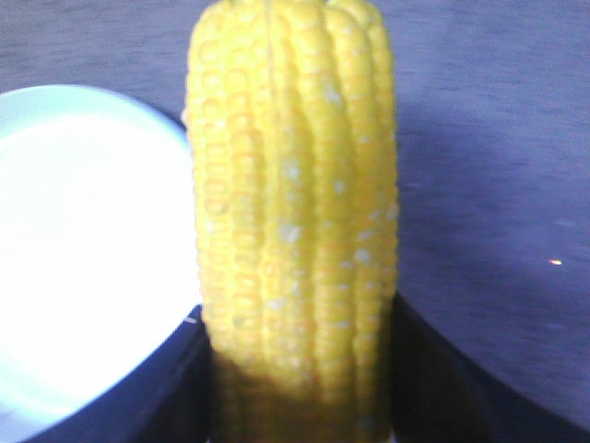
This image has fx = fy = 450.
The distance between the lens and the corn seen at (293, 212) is 0.084 m.
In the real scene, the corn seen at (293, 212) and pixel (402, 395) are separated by 0.036 m, point to point.
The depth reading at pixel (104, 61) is 0.257 m.
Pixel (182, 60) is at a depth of 0.253 m.
